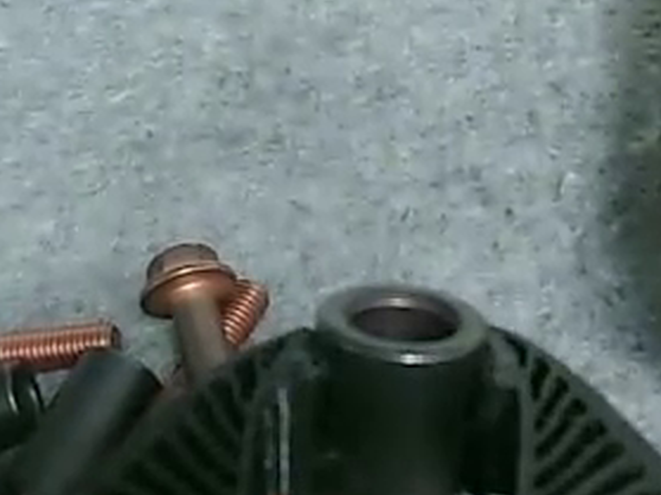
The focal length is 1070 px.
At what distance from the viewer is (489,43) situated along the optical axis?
10.92 inches

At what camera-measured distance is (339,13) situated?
299mm

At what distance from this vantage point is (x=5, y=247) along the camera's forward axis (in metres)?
0.276

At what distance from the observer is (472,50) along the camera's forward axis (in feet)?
0.911

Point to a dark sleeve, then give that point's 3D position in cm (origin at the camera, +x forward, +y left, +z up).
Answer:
(384, 477), at (12.6, -0.6, -2.6)

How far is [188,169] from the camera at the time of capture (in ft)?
0.906

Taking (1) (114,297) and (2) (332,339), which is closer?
(2) (332,339)

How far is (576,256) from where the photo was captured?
23.1 centimetres

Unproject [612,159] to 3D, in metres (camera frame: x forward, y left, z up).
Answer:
(0.244, -0.066, 0.020)

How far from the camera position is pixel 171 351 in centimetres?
24.3

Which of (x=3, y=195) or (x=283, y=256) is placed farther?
(x=3, y=195)

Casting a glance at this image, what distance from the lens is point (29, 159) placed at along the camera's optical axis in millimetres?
293

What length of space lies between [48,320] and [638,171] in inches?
5.53

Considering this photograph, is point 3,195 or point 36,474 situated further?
point 3,195

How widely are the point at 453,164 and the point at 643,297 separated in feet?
0.193

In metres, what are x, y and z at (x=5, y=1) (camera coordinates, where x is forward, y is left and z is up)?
(0.340, 0.100, 0.077)

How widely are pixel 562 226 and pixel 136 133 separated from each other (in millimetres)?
119
